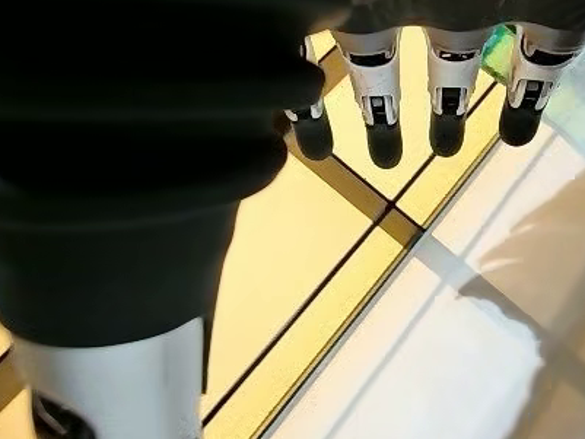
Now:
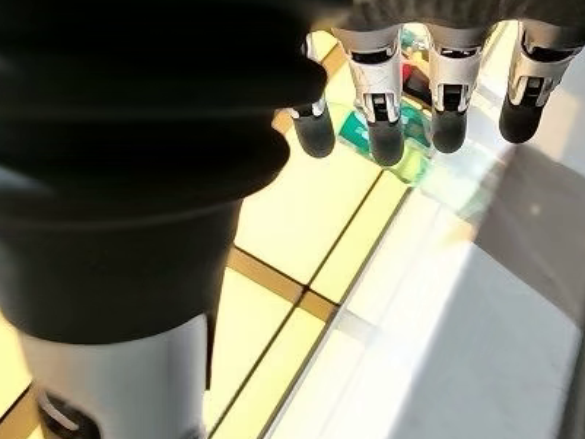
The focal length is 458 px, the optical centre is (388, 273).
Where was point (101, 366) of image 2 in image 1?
on the gripper
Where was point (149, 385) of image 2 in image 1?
on the gripper
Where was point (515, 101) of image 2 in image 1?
on the gripper
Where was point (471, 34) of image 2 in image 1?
on the gripper
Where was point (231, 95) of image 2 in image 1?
on the gripper
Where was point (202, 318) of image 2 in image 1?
on the gripper
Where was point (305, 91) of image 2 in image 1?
on the gripper
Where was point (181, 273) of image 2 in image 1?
on the gripper
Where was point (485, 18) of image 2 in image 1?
on the gripper
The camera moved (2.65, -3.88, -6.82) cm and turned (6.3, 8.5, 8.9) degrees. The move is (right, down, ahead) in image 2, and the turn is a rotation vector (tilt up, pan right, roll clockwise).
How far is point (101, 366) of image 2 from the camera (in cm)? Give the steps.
In image 1: it moves with the camera, so can't triangulate
Depth by eye ≈ 6.3 cm
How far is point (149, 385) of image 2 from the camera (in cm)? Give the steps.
In image 1: it moves with the camera, so can't triangulate
Depth by eye ≈ 6.7 cm
